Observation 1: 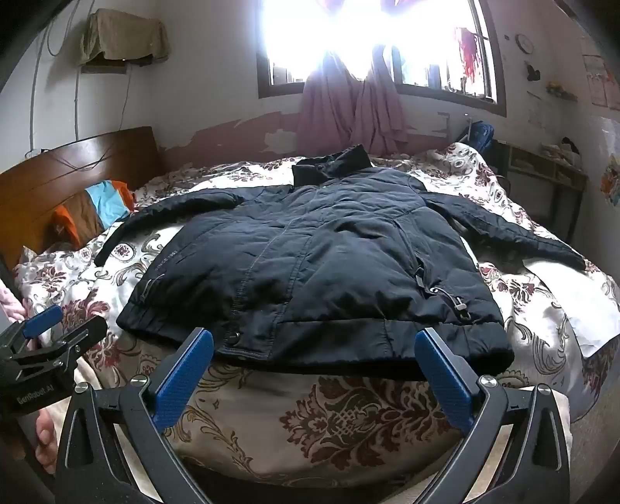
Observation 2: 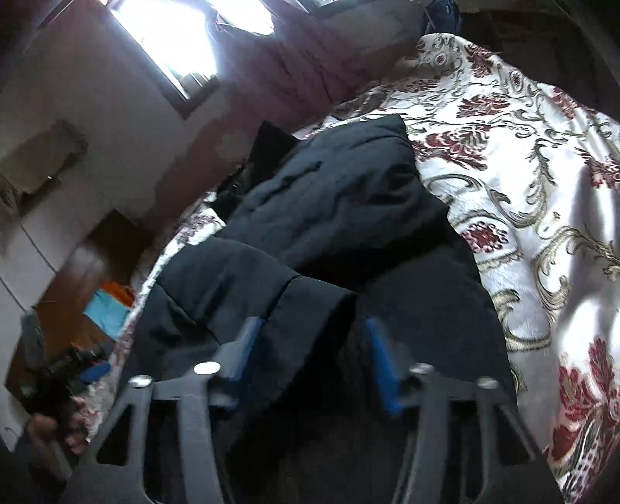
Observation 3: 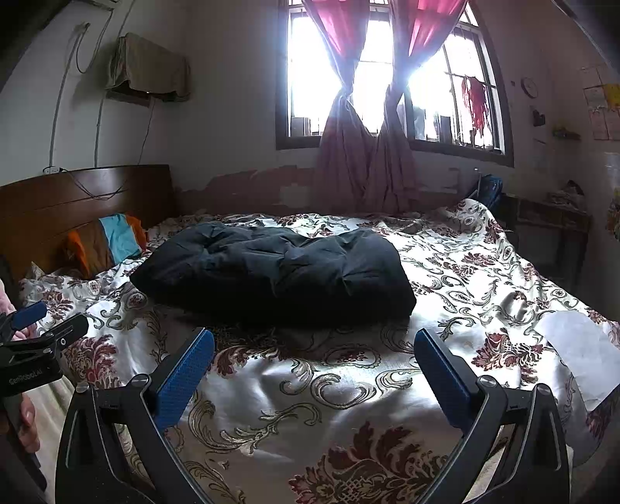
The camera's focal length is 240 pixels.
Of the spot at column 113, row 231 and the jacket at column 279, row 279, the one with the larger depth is the spot at column 113, row 231.
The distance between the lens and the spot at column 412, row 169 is 52.9 inches.
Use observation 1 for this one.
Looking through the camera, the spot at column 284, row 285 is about 10.0 inches away.
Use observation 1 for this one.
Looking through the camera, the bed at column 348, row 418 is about 8.1 inches away.
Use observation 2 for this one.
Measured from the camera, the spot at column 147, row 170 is 47.1 inches away.
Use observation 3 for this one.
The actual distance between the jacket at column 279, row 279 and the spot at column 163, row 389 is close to 12.3 inches.
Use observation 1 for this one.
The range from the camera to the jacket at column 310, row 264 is 11.0 inches.
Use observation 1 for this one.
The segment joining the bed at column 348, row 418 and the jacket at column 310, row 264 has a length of 7.1 inches.
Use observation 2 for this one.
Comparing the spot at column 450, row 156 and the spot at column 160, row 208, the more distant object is the spot at column 160, row 208.
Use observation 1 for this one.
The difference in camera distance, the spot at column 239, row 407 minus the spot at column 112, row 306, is -3.0 inches.
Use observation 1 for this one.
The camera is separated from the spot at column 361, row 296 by 8.2 inches.
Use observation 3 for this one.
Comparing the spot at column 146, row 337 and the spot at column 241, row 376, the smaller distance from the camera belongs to the spot at column 241, row 376.
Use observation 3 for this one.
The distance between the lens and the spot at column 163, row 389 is 2.4 inches.
